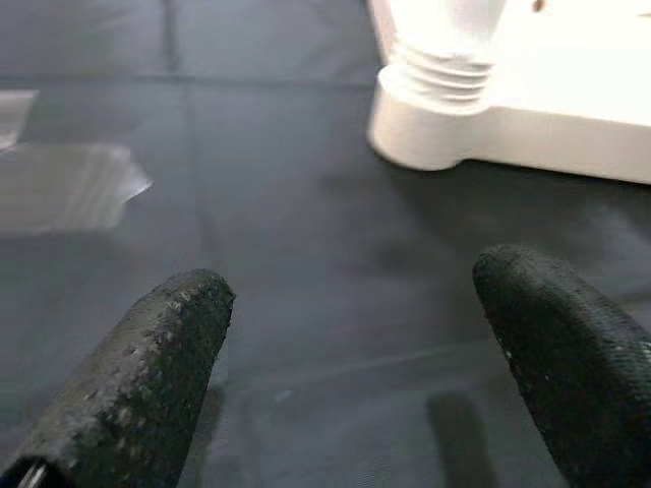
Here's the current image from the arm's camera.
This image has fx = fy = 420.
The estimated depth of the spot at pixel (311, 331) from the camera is 5.1 inches.
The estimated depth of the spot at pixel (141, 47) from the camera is 9.5 inches.
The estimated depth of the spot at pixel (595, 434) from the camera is 2.6 inches.
